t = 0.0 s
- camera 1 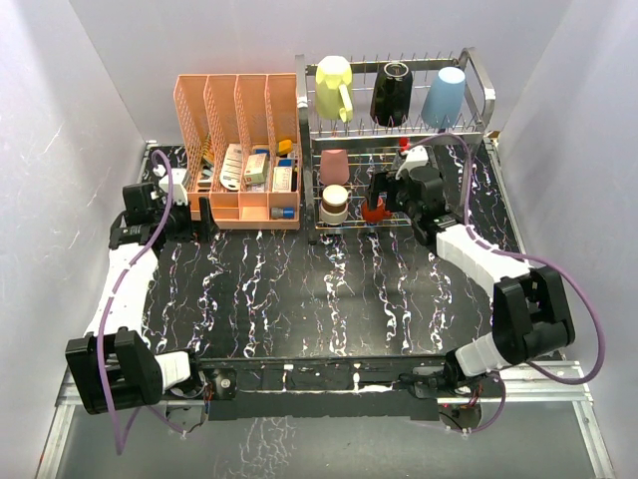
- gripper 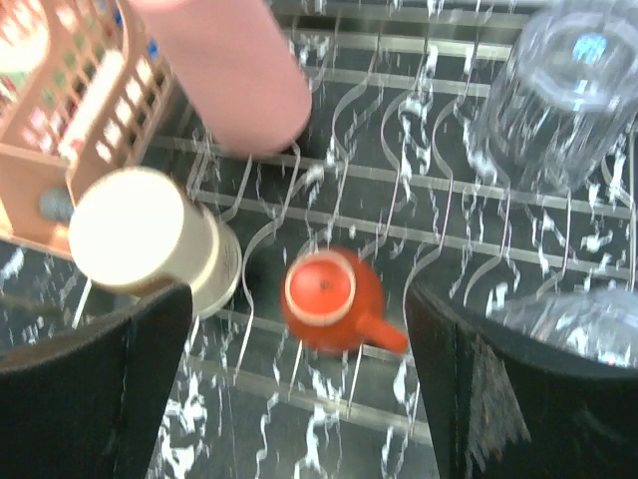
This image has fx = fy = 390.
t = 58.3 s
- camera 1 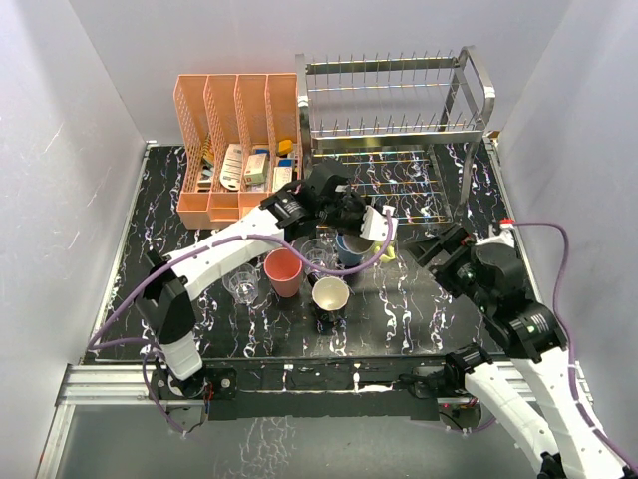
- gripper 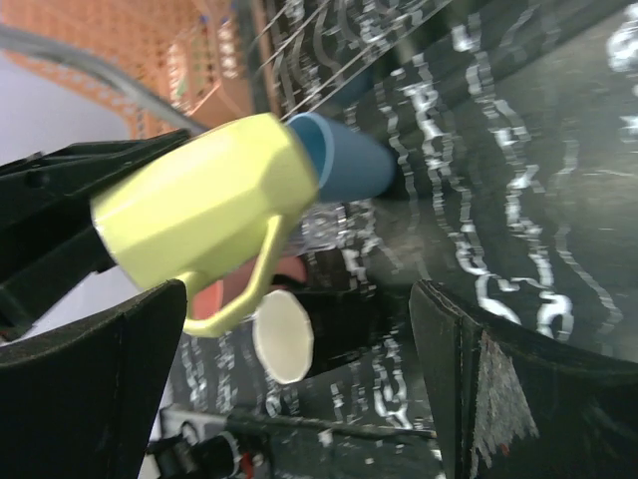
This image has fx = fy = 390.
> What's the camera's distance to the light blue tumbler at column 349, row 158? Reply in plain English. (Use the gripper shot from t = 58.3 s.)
Estimated at 33.4 cm.
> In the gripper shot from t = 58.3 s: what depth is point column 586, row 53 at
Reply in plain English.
I'd say 27.4 cm.
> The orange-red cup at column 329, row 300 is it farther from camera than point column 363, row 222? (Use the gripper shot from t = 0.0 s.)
no
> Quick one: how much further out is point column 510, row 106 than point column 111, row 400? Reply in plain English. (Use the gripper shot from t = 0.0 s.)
12.8 cm behind.
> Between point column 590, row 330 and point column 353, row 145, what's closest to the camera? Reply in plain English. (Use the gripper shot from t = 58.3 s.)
Point column 590, row 330 is in front.
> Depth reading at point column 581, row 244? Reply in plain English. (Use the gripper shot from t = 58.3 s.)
It's about 27.9 cm away.
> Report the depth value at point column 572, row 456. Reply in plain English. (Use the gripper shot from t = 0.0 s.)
Approximately 6.1 cm.
